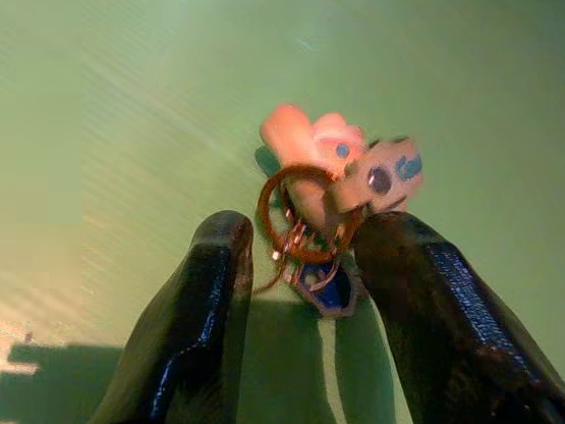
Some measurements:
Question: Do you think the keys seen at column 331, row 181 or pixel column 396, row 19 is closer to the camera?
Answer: The keys seen at column 331, row 181, it seems.

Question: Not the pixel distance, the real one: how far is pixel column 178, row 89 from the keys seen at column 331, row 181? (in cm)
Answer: The distance is about 5.8 cm.

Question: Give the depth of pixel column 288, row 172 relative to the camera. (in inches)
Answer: 4.4 in from the camera.

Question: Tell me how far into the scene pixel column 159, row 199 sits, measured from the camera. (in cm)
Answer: Maybe 10.9 cm.

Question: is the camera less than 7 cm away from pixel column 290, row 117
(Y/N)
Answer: N

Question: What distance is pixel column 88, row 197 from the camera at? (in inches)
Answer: I'd estimate 4.0 in.

